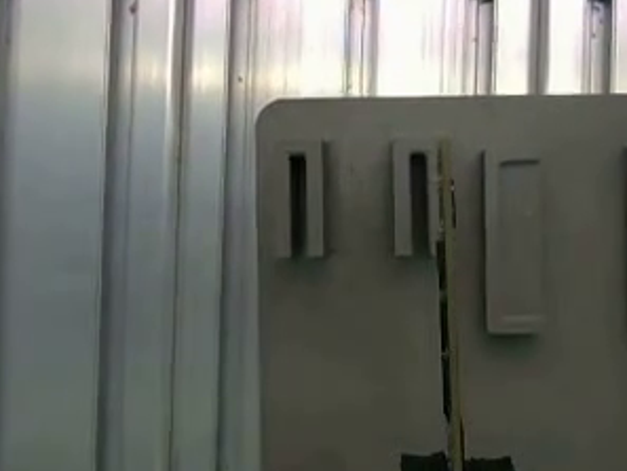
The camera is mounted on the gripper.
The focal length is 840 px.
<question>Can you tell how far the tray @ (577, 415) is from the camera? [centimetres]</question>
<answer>26.8 cm.</answer>
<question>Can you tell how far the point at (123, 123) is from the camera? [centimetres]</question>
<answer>28.9 cm.</answer>
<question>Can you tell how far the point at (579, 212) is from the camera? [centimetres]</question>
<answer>26.4 cm.</answer>
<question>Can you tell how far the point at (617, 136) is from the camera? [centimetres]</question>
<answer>26.1 cm.</answer>
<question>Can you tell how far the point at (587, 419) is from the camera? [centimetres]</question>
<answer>26.8 cm.</answer>
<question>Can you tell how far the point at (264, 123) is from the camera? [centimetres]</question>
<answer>27.5 cm.</answer>
